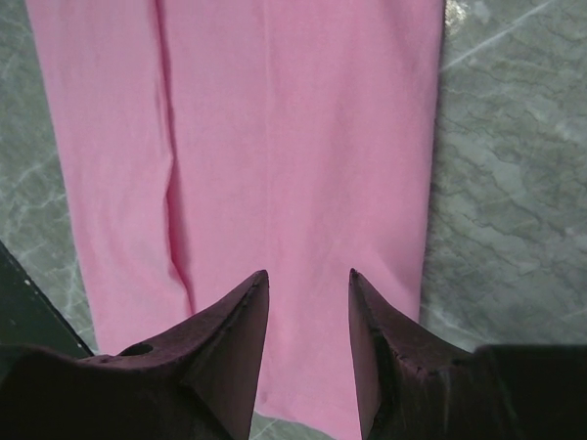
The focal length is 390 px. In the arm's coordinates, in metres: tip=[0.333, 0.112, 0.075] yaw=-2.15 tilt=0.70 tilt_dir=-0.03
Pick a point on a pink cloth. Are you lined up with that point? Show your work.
Pink cloth: pixel (240, 137)
Spot straight below the gripper: (355, 239)
Error right in the picture ≈ -0.070 m
Error up in the picture ≈ 0.050 m
Picture right, in the arm's axes = (cos(yaw), sin(yaw)) = (cos(-2.15), sin(-2.15)) = (-0.547, -0.837)
Picture up, in the arm's axes = (-sin(yaw), cos(yaw)) = (0.837, -0.547)
Move = error right × picture right + error up × picture up = -0.070 × (-0.547, -0.837) + 0.050 × (0.837, -0.547) = (0.080, 0.031) m
Goal = tip + move = (0.333, 0.112) + (0.080, 0.031) = (0.413, 0.143) m
Length of the move = √(0.080² + 0.031²) = 0.086 m
Lined up (within 0.02 m)? 0.086 ≥ 0.02, so no
